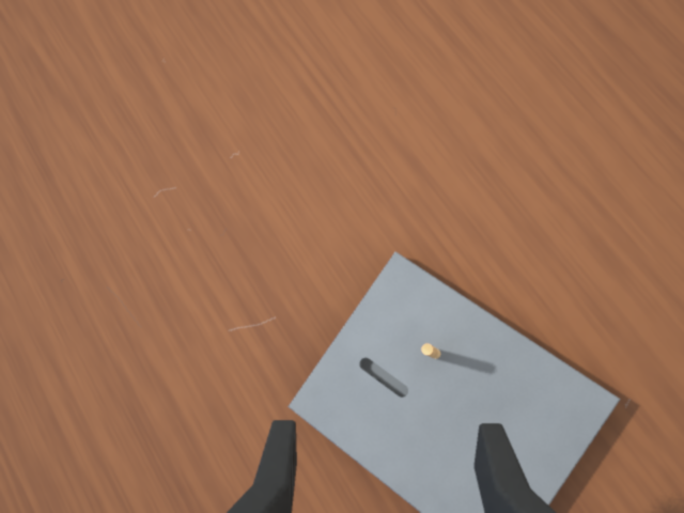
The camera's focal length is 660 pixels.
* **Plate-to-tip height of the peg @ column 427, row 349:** 3.0 cm
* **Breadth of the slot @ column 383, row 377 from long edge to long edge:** 0.6 cm
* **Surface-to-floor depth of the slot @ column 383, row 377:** 0.6 cm
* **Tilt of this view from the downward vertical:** 18 degrees
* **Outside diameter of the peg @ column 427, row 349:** 0.4 cm
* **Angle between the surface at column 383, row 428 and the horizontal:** 0 degrees
